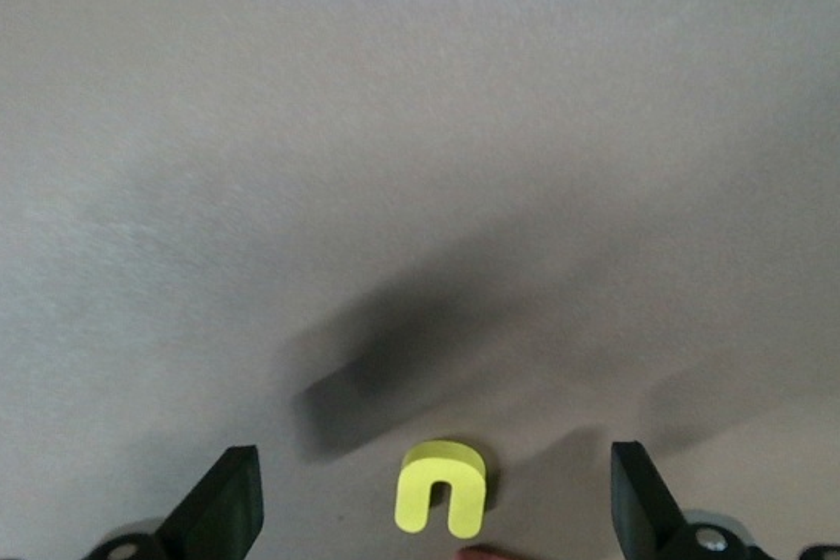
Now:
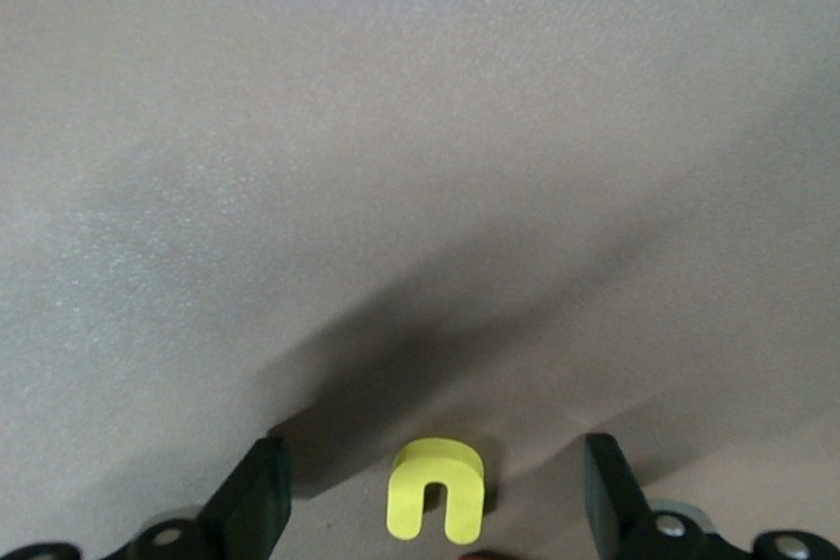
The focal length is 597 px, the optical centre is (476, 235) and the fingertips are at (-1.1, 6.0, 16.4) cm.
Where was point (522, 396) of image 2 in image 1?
[526, 392]
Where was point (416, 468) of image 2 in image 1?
[423, 468]
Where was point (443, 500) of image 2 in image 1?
[447, 497]
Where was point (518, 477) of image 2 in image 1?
[518, 477]
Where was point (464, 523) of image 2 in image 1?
[466, 520]
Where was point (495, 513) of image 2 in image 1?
[495, 509]
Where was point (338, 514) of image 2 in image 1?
[349, 507]
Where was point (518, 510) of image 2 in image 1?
[517, 507]
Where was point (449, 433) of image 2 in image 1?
[453, 430]
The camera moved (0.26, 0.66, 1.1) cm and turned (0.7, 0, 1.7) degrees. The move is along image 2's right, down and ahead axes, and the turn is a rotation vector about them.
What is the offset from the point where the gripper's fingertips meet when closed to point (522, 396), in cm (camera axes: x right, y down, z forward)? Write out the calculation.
Same point in image 1: (526, 392)
Lens distortion: small, but the shift is too small to rely on once the turn is undone
Estimated depth ≈ 14.4 cm
Right of the camera = (x - centre x) × depth / focal length = (522 - 476) × 14.4 / 597 = 1.1 cm
Down from the camera = (y - centre y) × depth / focal length = (396 - 235) × 14.4 / 597 = 3.9 cm
Offset = (right, down, depth) - fingertips = (1.1, 3.9, 14.4) - (-1.1, 6.0, 16.4) = (2.2, -2.1, -2.0) cm
Between the fingers? no
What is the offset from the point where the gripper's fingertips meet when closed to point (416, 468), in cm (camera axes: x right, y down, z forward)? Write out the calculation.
Same point in image 1: (423, 468)
Lens distortion: small
With the camera's turn undone = (423, 468) rotated by (-0.7, 0, -1.7) degrees = (430, 478)
Parallax in x = 430 - 416 = 14 px
Pixels from centre = 430 - 476 = -46 px
Depth = (focal length × move right - pixels from centre × move ahead) / parallax = (597 × 0.26 - (-46) × 1.1) / 14 = (155.22 - (-50.6)) / 14 = 205.82 / 14 = 14.7 cm
Right of the camera = (x - centre x) × depth / focal length = (416 - 476) × 14.7 / 597 = -1.5 cm
Down from the camera = (y - centre y) × depth / focal length = (468 - 235) × 14.7 / 597 = 5.7 cm
Offset = (right, down, depth) - fingertips = (-1.5, 5.7, 14.7) - (-1.1, 6.0, 16.4) = (-0.4, -0.3, -1.7) cm
Between the fingers? yes
